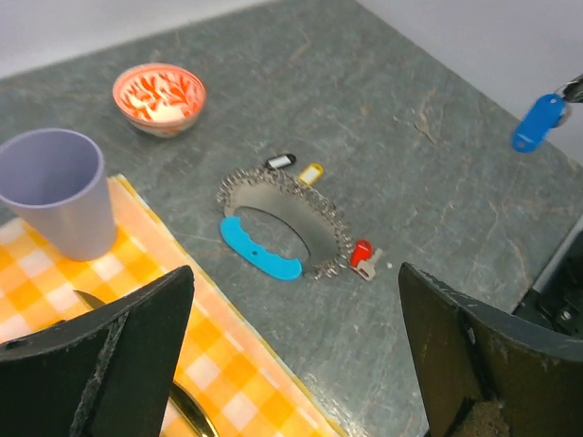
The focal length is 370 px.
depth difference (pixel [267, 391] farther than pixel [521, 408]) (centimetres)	30
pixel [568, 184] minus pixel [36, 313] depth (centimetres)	26
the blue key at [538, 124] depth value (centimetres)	29
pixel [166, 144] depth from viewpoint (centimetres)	52
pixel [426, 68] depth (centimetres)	74
